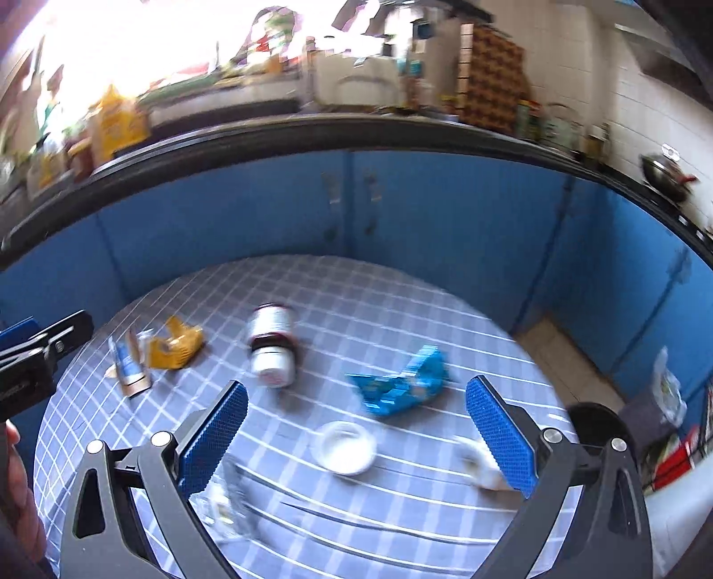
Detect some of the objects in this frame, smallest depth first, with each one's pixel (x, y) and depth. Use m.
clear plastic bag: [222, 508]; 0.135 m
white plastic lid: [344, 448]; 0.182 m
white plastic lid: [272, 366]; 0.199 m
blue plastic wrapper: [424, 376]; 0.205 m
yellow plastic bag: [174, 352]; 0.224 m

